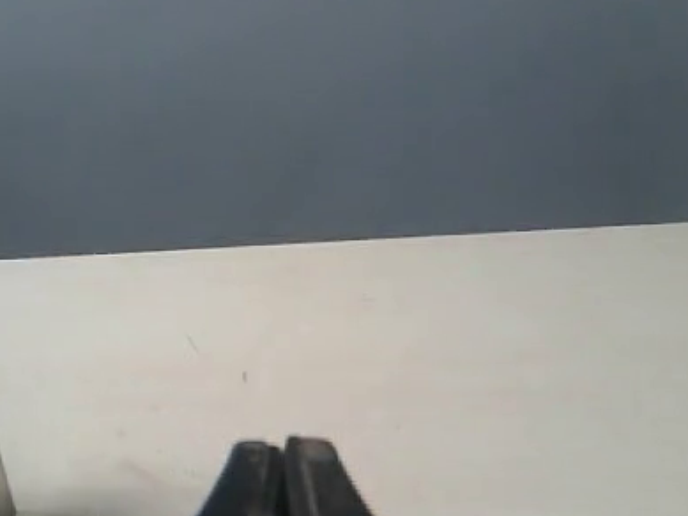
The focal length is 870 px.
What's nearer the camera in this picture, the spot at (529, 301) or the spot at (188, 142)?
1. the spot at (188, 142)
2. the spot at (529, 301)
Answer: 2
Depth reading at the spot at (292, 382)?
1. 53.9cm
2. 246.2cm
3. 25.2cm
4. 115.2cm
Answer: 1
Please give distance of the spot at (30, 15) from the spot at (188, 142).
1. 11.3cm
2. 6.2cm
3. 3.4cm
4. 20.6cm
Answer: 4
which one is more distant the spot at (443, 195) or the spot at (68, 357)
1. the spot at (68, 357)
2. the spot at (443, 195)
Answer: 2
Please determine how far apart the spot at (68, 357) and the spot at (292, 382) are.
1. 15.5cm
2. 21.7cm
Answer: 1
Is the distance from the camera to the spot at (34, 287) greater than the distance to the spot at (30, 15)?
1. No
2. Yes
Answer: 1
